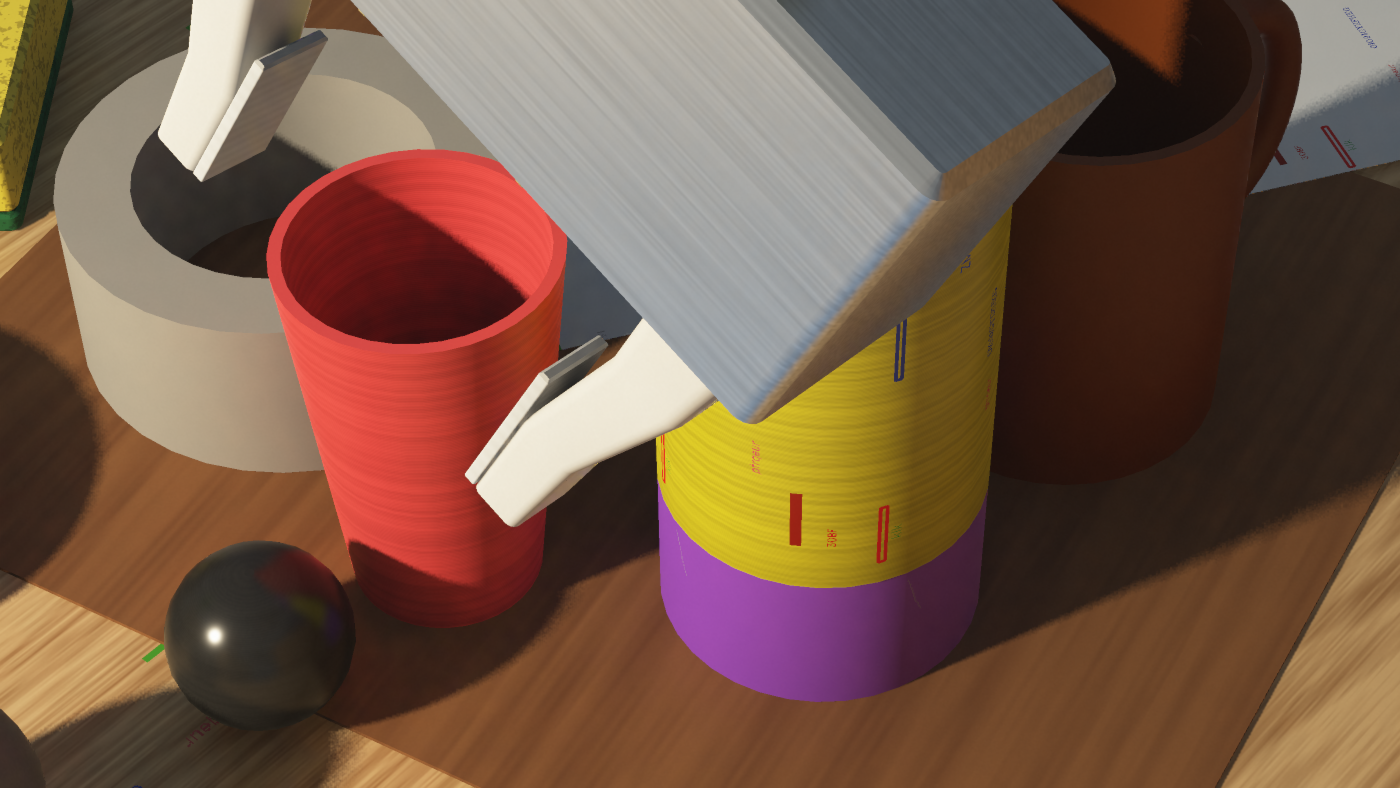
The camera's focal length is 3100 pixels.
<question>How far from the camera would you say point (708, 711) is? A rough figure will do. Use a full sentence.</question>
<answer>The depth of point (708, 711) is 28 inches.</answer>
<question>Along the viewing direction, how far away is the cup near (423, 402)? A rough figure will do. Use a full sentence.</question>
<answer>The camera is separated from the cup near (423, 402) by 26 inches.</answer>
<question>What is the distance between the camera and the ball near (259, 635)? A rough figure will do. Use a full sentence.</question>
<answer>The estimated depth of the ball near (259, 635) from the camera is 27 inches.</answer>
